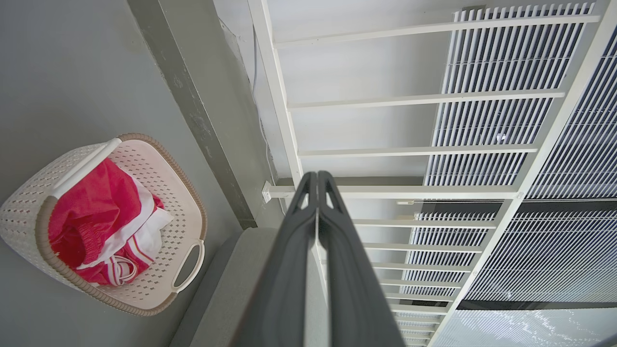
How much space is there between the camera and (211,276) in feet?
2.168

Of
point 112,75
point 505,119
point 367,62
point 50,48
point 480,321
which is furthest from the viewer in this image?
point 480,321

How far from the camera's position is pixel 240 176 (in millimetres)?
822

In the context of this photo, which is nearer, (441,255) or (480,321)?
(441,255)

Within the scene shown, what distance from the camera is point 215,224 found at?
0.782 meters

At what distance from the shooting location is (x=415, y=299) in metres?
1.225

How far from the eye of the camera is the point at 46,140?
346 mm

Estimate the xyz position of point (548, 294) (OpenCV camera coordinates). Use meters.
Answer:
(1.333, 0.719, 1.219)

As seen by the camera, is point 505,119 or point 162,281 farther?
point 505,119

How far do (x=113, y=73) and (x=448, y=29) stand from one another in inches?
29.35

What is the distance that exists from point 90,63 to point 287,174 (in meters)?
0.850

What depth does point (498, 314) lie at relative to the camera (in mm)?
1303

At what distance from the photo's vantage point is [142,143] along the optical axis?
0.383 meters

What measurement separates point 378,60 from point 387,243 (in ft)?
3.105

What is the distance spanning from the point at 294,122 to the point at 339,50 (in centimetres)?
36.0

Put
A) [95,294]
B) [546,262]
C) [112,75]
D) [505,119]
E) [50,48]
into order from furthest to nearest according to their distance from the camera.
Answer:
[546,262] > [505,119] > [112,75] > [50,48] > [95,294]

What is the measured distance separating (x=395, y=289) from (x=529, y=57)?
129.2 cm

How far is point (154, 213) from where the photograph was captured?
0.482 metres

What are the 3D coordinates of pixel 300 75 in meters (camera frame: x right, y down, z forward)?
(-0.030, -0.361, 0.939)

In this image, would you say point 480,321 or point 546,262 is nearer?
point 546,262

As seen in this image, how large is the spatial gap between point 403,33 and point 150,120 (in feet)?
2.089

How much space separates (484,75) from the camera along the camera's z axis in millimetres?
638

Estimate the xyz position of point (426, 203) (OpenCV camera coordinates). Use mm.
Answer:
(519, 165, 1026)
